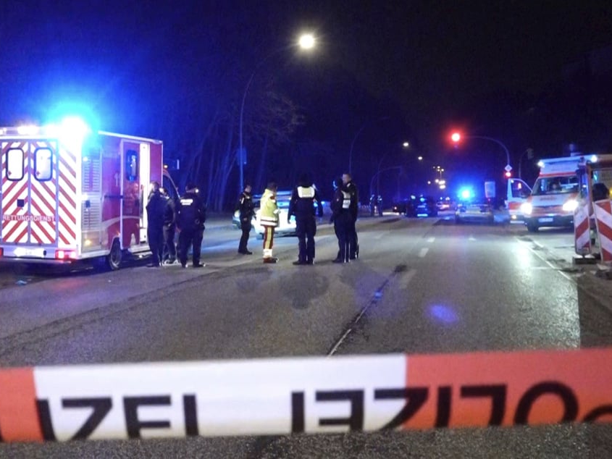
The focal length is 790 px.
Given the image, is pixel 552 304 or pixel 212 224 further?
pixel 212 224

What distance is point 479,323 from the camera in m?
9.35

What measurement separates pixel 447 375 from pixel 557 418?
453 millimetres

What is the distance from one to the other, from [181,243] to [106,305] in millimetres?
5402

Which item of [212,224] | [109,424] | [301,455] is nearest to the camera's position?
[109,424]

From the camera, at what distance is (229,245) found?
25311 millimetres

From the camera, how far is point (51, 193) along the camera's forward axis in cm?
1513

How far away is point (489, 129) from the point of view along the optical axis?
6704 cm

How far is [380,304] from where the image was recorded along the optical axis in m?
11.0

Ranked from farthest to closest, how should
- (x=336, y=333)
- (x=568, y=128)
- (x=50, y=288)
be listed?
(x=568, y=128) → (x=50, y=288) → (x=336, y=333)

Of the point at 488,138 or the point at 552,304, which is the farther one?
the point at 488,138

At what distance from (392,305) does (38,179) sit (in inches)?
311

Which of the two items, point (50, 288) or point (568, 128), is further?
point (568, 128)

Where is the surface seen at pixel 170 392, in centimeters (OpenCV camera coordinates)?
(-52, 62, 300)

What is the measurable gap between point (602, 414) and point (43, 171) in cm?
1367

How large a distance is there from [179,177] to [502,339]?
4696 cm

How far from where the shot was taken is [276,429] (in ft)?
10.0

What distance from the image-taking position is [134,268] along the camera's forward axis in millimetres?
16692

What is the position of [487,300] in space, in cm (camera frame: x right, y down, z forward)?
(262, 103, 1131)

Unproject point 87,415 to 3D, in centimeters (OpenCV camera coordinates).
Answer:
(-82, 70, 298)

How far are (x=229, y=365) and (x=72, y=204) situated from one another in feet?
41.0

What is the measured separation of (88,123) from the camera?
50.6 ft

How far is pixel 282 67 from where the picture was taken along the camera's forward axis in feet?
142
